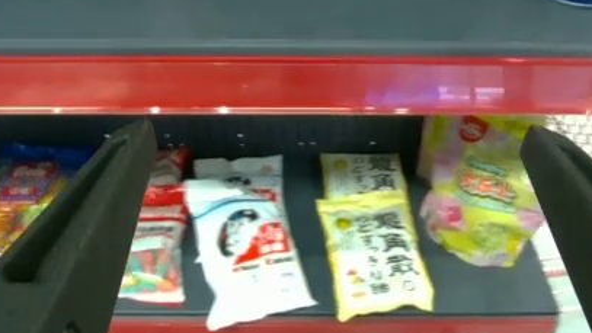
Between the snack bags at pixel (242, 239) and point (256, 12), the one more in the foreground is point (256, 12).
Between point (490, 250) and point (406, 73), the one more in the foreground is point (406, 73).
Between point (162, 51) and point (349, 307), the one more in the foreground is point (162, 51).
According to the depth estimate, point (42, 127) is 0.727 m from the camera.
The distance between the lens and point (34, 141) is 0.751 m.
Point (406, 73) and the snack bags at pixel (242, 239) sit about 0.366 m from each other.
